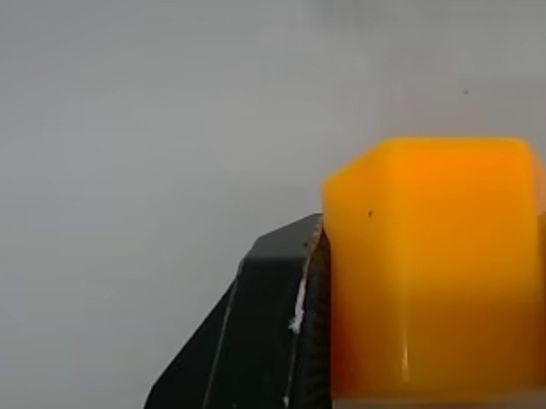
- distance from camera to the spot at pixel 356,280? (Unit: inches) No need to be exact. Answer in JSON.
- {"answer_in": 3}
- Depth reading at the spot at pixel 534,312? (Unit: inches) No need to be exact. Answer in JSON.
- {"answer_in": 3}
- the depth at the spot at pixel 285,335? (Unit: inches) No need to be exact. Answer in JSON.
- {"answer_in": 3}
